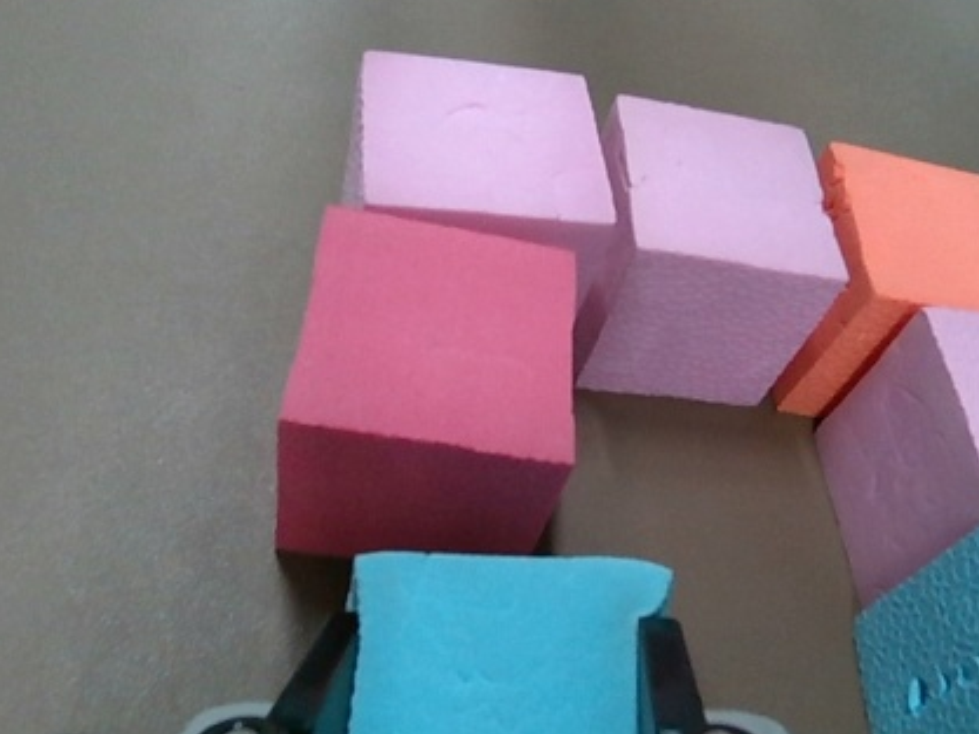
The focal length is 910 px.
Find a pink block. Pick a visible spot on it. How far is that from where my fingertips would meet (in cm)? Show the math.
Where the fingertips would meet: pixel (501, 693), depth ≈ 16.4 cm
Pink block: pixel (428, 388), depth ≈ 18.4 cm
Ahead = object depth - fingertip depth = 18.4 - 16.4 = 2.0 cm
Right of the fingertips ≈ -1.6 cm
Down from the fingertips ≈ -5.5 cm
Straight-line distance = √(ahead² + right² + down²) = √(2.0² + (-1.6)² + (-5.5)²) = 6.1 cm
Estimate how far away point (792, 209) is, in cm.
24.8
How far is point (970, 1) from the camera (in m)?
0.495
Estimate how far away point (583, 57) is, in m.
0.372
